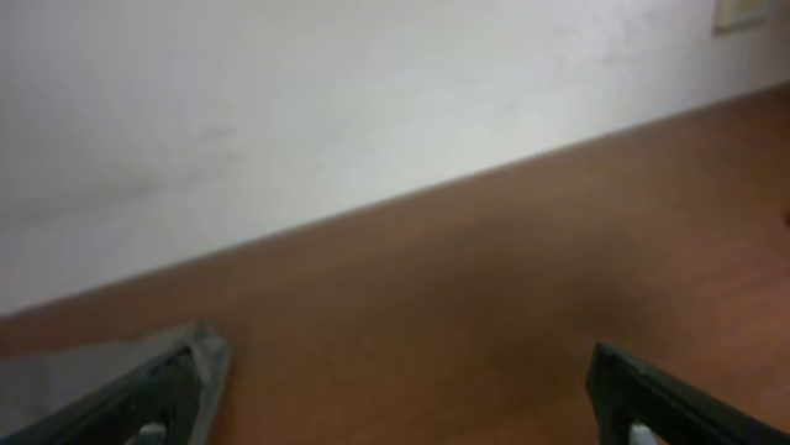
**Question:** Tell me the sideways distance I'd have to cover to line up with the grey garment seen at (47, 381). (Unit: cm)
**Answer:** left: 30.2 cm

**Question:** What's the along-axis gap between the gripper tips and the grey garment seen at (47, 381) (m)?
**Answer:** 0.178 m

